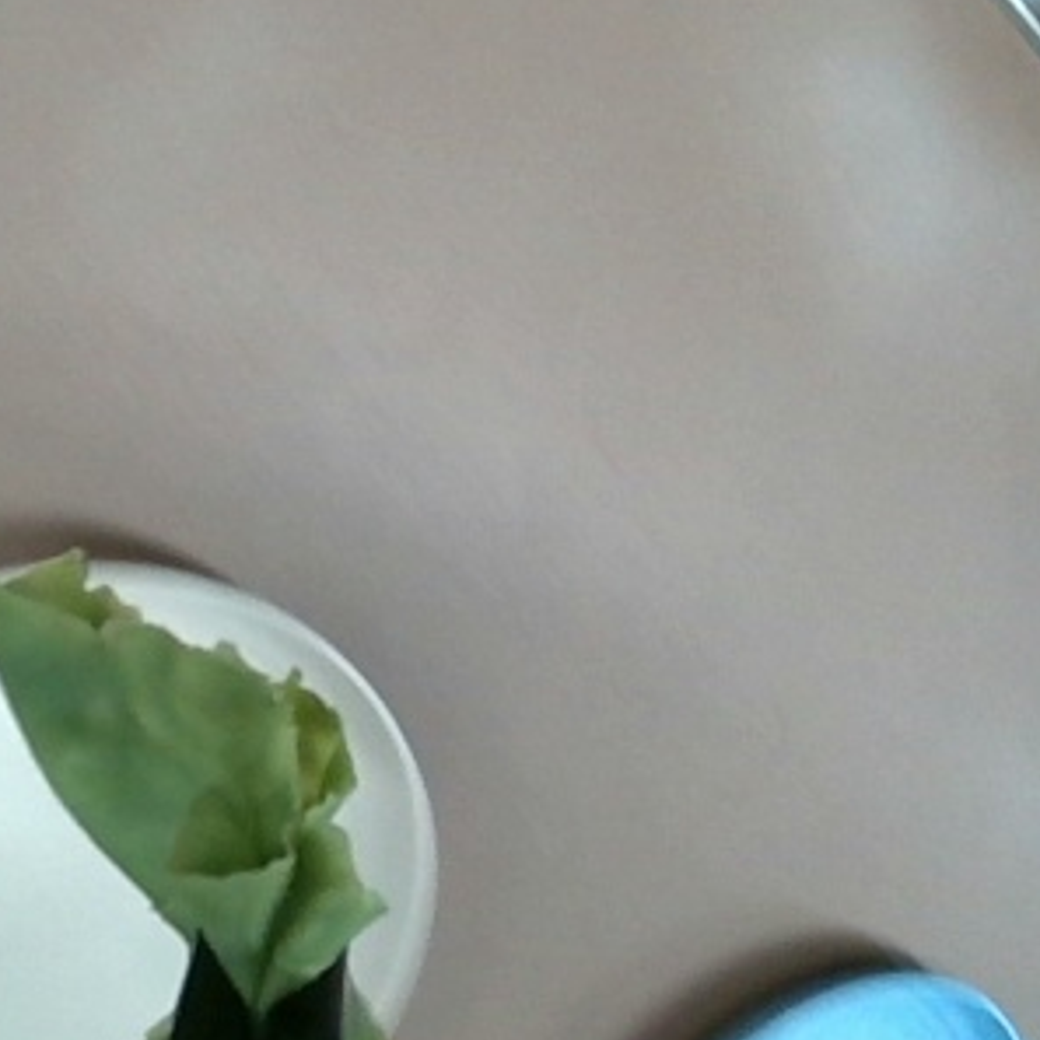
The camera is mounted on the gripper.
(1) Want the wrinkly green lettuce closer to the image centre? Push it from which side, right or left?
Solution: Left.
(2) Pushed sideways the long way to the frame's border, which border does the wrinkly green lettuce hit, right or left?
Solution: Right.
